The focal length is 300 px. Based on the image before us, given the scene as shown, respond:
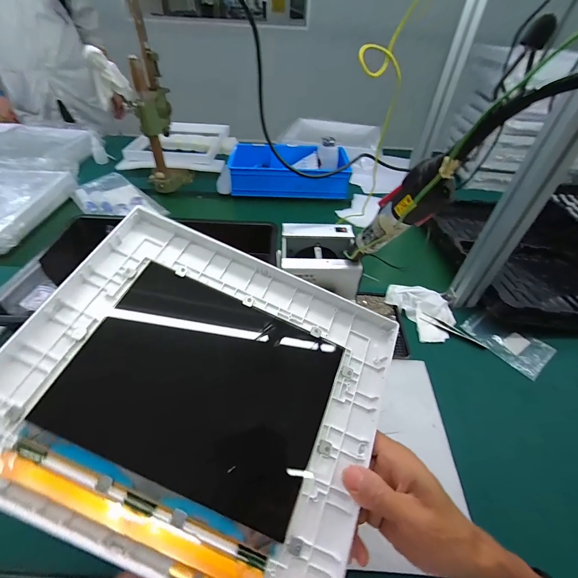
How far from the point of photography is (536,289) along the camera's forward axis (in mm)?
662

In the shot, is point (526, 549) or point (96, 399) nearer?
point (526, 549)

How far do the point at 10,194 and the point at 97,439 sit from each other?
2.258ft

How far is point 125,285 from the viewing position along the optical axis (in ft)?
0.969

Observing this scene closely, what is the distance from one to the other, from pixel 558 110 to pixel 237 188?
2.316 ft

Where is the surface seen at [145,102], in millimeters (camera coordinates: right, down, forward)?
(-350, -456, 743)

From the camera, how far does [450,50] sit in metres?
0.653

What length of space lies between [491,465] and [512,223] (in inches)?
19.39

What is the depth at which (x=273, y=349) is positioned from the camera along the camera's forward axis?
1.014m

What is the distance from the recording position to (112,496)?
0.219m

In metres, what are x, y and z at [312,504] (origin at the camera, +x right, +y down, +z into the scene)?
(0.019, 0.170, 0.239)

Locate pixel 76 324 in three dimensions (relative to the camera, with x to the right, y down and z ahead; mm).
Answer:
(-189, 31, 269)

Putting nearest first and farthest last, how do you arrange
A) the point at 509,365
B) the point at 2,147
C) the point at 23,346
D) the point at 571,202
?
the point at 23,346 → the point at 509,365 → the point at 571,202 → the point at 2,147

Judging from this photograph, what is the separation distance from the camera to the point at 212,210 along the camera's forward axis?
94.6 centimetres

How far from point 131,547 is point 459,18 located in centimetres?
95.4

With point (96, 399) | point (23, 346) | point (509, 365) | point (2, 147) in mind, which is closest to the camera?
point (23, 346)

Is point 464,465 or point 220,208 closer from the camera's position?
point 464,465

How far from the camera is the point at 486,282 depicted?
556mm

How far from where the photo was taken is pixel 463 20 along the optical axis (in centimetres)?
61.6

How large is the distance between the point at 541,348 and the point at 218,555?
63.1cm

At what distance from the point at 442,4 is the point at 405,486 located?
89.7 cm

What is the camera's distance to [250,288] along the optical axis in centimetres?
31.8

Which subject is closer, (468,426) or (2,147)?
(468,426)
